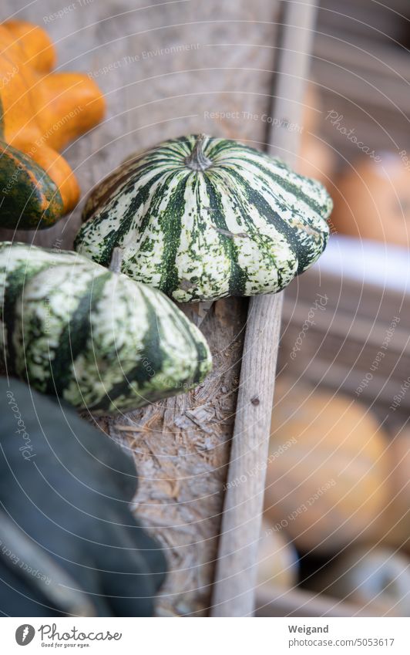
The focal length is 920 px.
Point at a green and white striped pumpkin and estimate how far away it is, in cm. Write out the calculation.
Position in the image: (206, 221)
Edge pixels: (84, 216), (327, 225)
Apparent size = sqrt((327 - 84)^2 + (225 - 216)^2) = 243 px
Physical size ≈ 14.3 cm
Distance from the camera = focal length * physical size / apparent size = 920 * 14.3 / 243 = 54.1 cm
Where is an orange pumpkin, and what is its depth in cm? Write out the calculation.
Position in the image: (324, 468)
Edge pixels: (313, 388), (334, 552)
Apparent size = sqrt((334 - 313)^2 + (552 - 388)^2) = 165 px
Physical size ≈ 13.8 cm
Distance from the camera = focal length * physical size / apparent size = 920 * 13.8 / 165 = 76.9 cm
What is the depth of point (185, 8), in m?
0.730
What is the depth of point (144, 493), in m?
0.527
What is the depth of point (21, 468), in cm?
47.3
